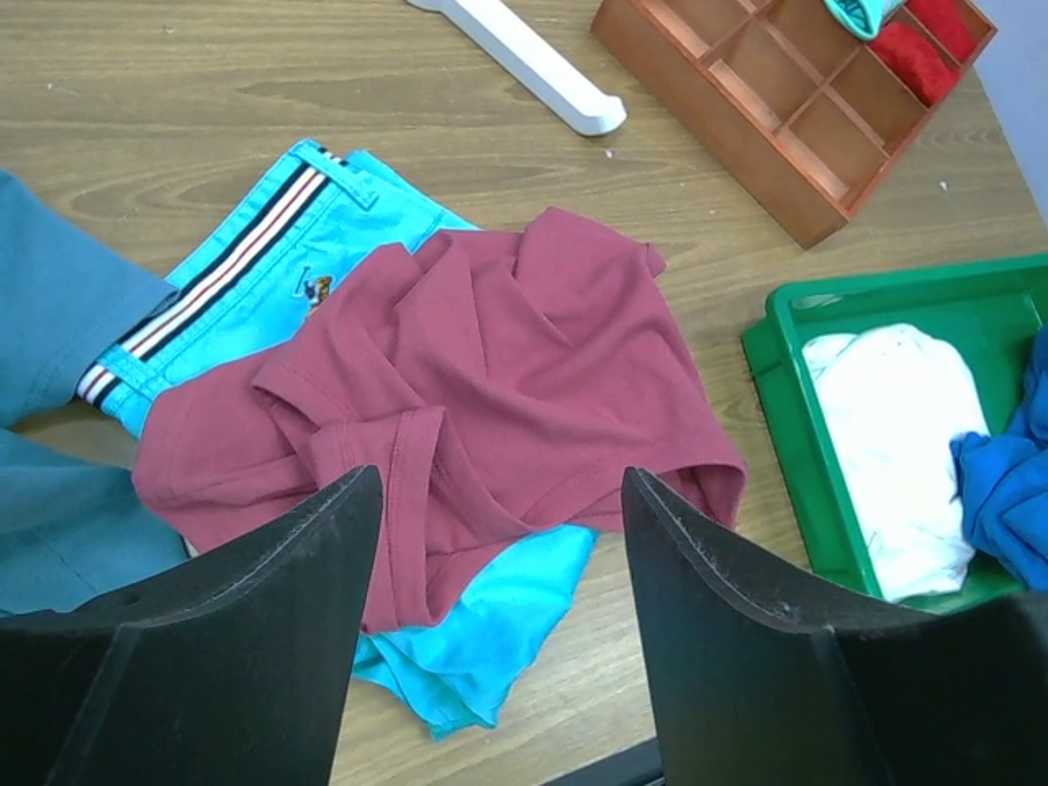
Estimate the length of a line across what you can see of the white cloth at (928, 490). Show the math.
Physical size ≈ 20.5 cm
Edges: (876, 329), (960, 587)
Apparent size = √((960 − 876)² + (587 − 329)²) = 271 px
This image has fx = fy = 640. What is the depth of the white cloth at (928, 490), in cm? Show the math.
Depth = focal length × physical size / apparent size = 640 × 20.5 / 271 = 48.4 cm
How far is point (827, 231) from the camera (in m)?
0.515
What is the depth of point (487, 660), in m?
0.332
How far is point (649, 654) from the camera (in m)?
0.118
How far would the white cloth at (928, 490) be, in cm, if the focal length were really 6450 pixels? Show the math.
Depth = focal length × physical size / apparent size = 6450 × 20.5 / 271 = 487.9 cm
